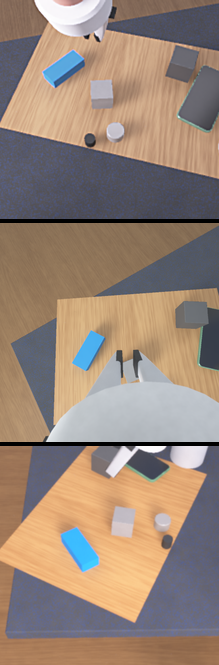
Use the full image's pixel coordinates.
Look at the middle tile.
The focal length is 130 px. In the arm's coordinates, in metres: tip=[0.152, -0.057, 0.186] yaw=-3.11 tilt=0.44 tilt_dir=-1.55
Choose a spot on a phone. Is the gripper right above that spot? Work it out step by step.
Phone: pixel (216, 341)
Going straight down, the gripper lands at: (124, 359)
Offset right in the image ≈ 0.219 m
Offset up in the image ≈ 0.035 m
Image right, in the arm's axes = (cos(yaw), sin(yaw)) = (cos(-3.11), sin(-3.11)) = (-1.000, -0.032)
Image up, in the arm's axes = (-sin(yaw), cos(yaw)) = (0.032, -1.000)
Move = offset right × image right + offset up × image up = 0.219 × (-1.000, -0.032) + 0.035 × (0.032, -1.000) = (-0.218, -0.042) m
Target = tip + move = (0.152, -0.057) + (-0.218, -0.042) = (-0.066, -0.099) m
Length of the move = √((-0.218)² + (-0.042)²) = 0.222 m
Lined up (within 0.02 m)? 0.222 ≥ 0.02, so no
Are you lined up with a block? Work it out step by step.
Block: pixel (129, 371)
Going straight down, the gripper lands at: (124, 359)
Offset right in the image ≈ 0.009 m
Offset up in the image ≈ -0.025 m
Image right, in the arm's axes = (cos(yaw), sin(yaw)) = (cos(-3.11), sin(-3.11)) = (-1.000, -0.032)
Image up, in the arm's axes = (-sin(yaw), cos(yaw)) = (0.032, -1.000)
Move = offset right × image right + offset up × image up = 0.009 × (-1.000, -0.032) + (-0.025) × (0.032, -1.000) = (-0.010, 0.025) m
Target = tip + move = (0.152, -0.057) + (-0.010, 0.025) = (0.142, -0.032) m
Length of the move = √((-0.010)² + 0.025²) = 0.027 m
Lined up (within 0.02 m)? 0.027 ≥ 0.02, so no
